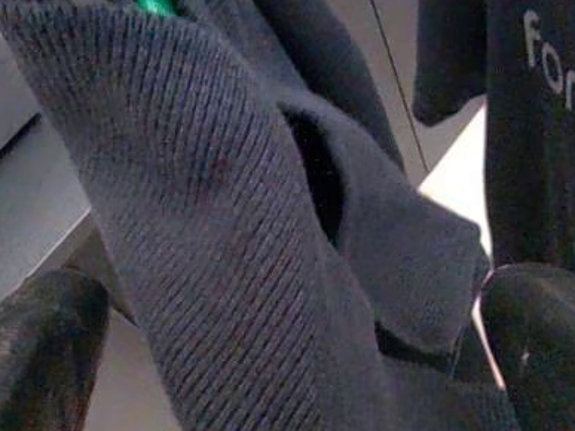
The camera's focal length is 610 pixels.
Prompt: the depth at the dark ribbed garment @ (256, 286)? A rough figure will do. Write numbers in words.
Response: Seven centimetres.

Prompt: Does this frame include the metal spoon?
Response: No.

